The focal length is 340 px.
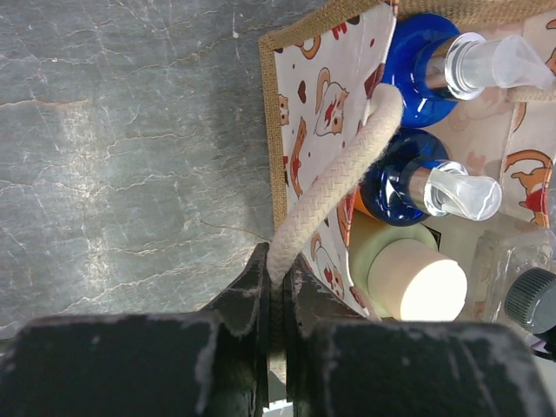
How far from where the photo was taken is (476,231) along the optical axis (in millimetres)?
202

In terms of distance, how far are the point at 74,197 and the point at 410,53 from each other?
0.807 feet

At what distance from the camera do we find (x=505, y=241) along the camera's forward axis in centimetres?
19.0

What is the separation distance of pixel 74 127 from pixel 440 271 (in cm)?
26.0

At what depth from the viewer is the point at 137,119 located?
253 mm

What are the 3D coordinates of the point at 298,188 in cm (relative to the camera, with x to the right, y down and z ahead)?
(1.2, -1.5, 26.7)

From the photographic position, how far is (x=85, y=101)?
0.239 metres

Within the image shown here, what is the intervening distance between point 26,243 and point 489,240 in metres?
0.316

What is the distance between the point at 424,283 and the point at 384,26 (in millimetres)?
129

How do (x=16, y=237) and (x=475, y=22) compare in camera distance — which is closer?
(x=475, y=22)

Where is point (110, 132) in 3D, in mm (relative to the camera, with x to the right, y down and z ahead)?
(-128, -56, 250)

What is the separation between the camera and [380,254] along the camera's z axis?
0.206m

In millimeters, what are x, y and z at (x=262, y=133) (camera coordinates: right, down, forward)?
(-17, -63, 288)

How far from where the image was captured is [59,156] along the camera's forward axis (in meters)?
0.242

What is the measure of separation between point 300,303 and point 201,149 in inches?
8.49

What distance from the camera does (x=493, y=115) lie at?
229 millimetres

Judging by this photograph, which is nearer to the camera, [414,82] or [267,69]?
[414,82]

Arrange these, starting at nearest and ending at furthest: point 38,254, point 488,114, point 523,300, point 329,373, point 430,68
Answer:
point 329,373, point 430,68, point 523,300, point 488,114, point 38,254

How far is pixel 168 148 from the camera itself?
0.873 ft

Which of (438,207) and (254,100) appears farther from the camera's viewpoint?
(254,100)

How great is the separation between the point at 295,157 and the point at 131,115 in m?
0.127

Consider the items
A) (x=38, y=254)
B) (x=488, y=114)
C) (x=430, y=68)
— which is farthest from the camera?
(x=38, y=254)

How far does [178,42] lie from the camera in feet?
0.816
